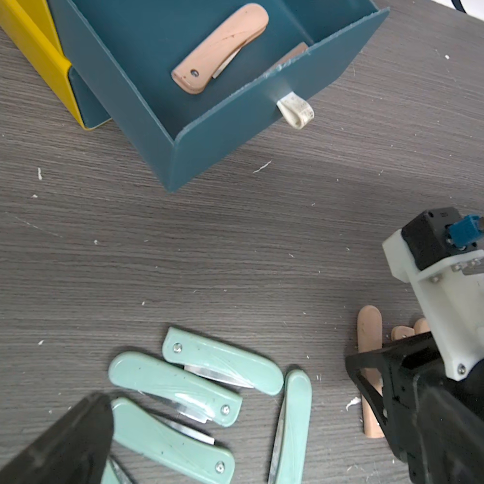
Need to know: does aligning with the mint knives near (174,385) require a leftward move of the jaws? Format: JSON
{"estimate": true}
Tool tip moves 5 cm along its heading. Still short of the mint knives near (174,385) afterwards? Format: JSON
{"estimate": true}
